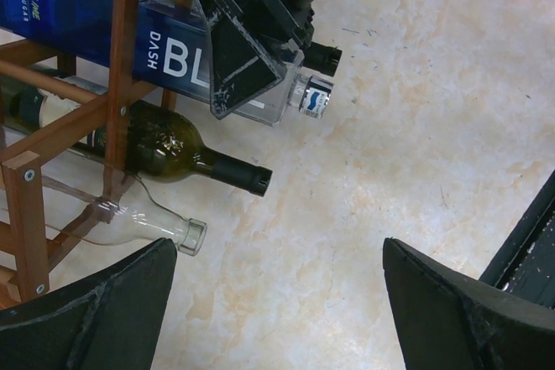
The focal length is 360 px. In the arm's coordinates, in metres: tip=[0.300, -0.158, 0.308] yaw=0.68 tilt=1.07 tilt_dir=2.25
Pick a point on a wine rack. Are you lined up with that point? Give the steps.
Wine rack: pixel (10, 164)
Spot straight below the gripper: (275, 267)
Offset right in the image ≈ -0.152 m
Offset up in the image ≈ 0.050 m
Image right, in the arm's axes = (cos(yaw), sin(yaw)) = (cos(0.68), sin(0.68)) = (0.778, 0.629)
Image up, in the arm's axes = (-sin(yaw), cos(yaw)) = (-0.629, 0.778)
Move = offset right * image right + offset up * image up = -0.152 * (0.778, 0.629) + 0.050 * (-0.629, 0.778) = (-0.150, -0.057) m
Target = tip + move = (0.300, -0.158) + (-0.150, -0.057) = (0.150, -0.215) m
Length of the move = sqrt((-0.150)^2 + (-0.057)^2) = 0.160 m
Lined up (within 0.02 m)? 0.160 >= 0.02, so no
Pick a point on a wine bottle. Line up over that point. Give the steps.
Wine bottle: pixel (168, 151)
Spot straight below the gripper: (275, 267)
Offset right in the image ≈ -0.105 m
Offset up in the image ≈ 0.107 m
Image right, in the arm's axes = (cos(yaw), sin(yaw)) = (cos(0.68), sin(0.68)) = (0.778, 0.629)
Image up, in the arm's axes = (-sin(yaw), cos(yaw)) = (-0.629, 0.778)
Move = offset right * image right + offset up * image up = -0.105 * (0.778, 0.629) + 0.107 * (-0.629, 0.778) = (-0.149, 0.017) m
Target = tip + move = (0.300, -0.158) + (-0.149, 0.017) = (0.151, -0.141) m
Length of the move = sqrt((-0.149)^2 + 0.017^2) = 0.150 m
Lined up to begin with (within 0.02 m)? 0.150 >= 0.02, so no
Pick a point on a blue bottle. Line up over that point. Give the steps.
Blue bottle: pixel (67, 24)
Spot straight below the gripper: (275, 267)
Offset right in the image ≈ -0.180 m
Offset up in the image ≈ 0.197 m
Image right, in the arm's axes = (cos(yaw), sin(yaw)) = (cos(0.68), sin(0.68)) = (0.778, 0.629)
Image up, in the arm's axes = (-sin(yaw), cos(yaw)) = (-0.629, 0.778)
Move = offset right * image right + offset up * image up = -0.180 * (0.778, 0.629) + 0.197 * (-0.629, 0.778) = (-0.264, 0.040) m
Target = tip + move = (0.300, -0.158) + (-0.264, 0.040) = (0.036, -0.118) m
Length of the move = sqrt((-0.264)^2 + 0.040^2) = 0.267 m
Lined up to begin with (within 0.02 m)? 0.267 >= 0.02, so no
